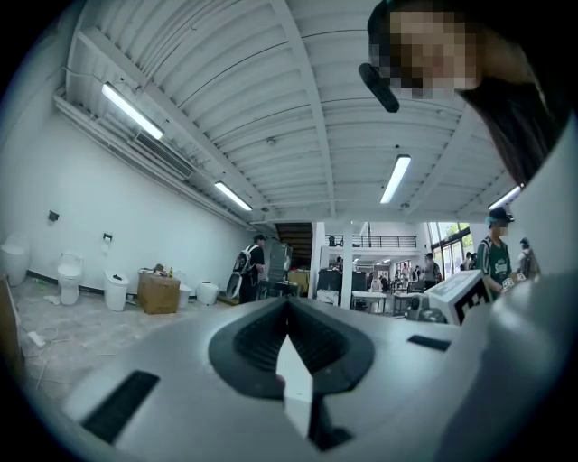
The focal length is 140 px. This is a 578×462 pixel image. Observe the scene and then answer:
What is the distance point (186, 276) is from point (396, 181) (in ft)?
15.092

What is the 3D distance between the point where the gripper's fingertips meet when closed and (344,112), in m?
1.864

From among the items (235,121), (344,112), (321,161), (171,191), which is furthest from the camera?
(171,191)

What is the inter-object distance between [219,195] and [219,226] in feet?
3.373

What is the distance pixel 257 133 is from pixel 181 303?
3303 mm

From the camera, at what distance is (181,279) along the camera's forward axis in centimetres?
252.6

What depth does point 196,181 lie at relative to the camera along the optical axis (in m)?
2.767

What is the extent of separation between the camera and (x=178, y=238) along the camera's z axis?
265.8 cm

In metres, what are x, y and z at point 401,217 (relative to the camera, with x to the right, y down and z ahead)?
(2.946, -0.369, 2.898)

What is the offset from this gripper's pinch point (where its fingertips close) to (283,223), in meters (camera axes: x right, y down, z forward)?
(-0.137, -0.316, 4.340)

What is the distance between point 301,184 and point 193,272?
333.1 centimetres

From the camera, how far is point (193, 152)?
1917 millimetres

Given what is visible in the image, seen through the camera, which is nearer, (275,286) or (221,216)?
(275,286)

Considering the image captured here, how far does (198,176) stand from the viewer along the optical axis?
8.443 feet

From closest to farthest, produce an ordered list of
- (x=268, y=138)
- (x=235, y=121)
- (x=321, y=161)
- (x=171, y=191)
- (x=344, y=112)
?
(x=344, y=112), (x=235, y=121), (x=268, y=138), (x=321, y=161), (x=171, y=191)

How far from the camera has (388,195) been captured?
1990mm

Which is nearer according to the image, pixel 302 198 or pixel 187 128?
pixel 187 128

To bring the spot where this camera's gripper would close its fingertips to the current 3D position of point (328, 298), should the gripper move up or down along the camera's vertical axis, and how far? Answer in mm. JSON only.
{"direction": "down", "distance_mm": 1320}

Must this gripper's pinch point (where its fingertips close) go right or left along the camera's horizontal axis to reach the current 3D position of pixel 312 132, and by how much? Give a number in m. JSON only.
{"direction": "right", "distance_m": 0.312}

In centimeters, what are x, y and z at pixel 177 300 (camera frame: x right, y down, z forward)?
(-196.5, 125.4, 189.5)

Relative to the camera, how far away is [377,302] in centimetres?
253.9

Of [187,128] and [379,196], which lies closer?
[187,128]

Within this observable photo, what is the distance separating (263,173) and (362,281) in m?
3.416

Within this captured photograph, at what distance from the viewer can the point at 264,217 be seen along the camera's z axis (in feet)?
13.867

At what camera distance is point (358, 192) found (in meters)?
2.566

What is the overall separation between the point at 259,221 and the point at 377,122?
3702 millimetres

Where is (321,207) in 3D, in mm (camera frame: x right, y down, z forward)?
(882, -630, 3440)
